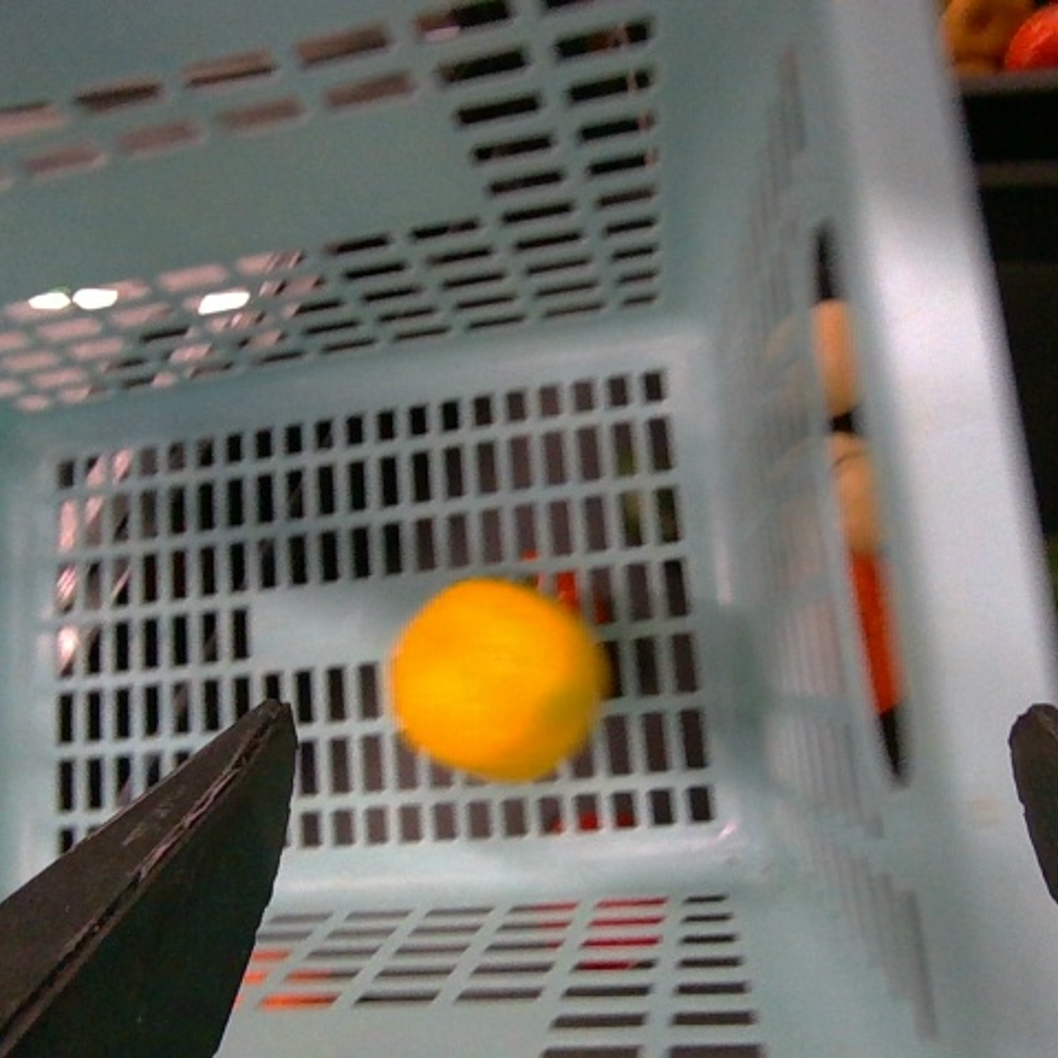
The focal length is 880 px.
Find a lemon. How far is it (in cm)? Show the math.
Location: (499, 677)
Endpoints: (496, 579), (506, 782)
Apparent size = sqrt((506 - 496)^2 + (782 - 579)^2) = 203 px
Real size ≈ 6.8 cm
Distance = focal length * real size / apparent size = 880 * 6.8 / 203 = 29.5 cm
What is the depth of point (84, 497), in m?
0.380
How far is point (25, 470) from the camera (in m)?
0.377
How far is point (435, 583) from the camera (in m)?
0.355
